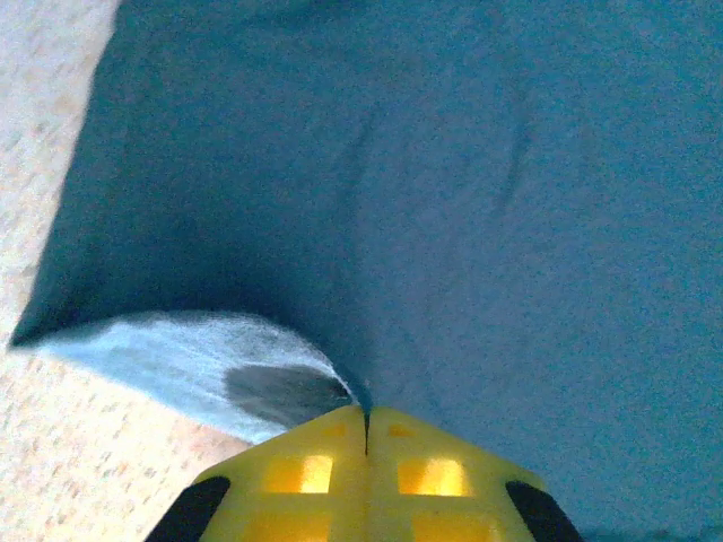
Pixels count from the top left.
> need distance the spot at pixel (x=630, y=381) to the spot at pixel (x=37, y=479)
Give it in m.
0.340
> need distance the spot at pixel (x=445, y=69) to the spot at pixel (x=57, y=413)
Give it in m.
0.258
> need distance the spot at pixel (x=411, y=398) to the spot at pixel (x=53, y=358)
Give it in m.
0.185
> I need to know which of the spot at pixel (x=613, y=507) and the spot at pixel (x=411, y=398) is farther from the camera.
spot at pixel (x=613, y=507)
> how far away is the spot at pixel (x=630, y=381) from the camera in this shot
Give it in m.
0.269
> Can you tell how far the spot at pixel (x=445, y=69) is from the camera (m)?
0.209
> I'd like the distance from the camera to the spot at pixel (x=37, y=479). Give it in m.
0.227
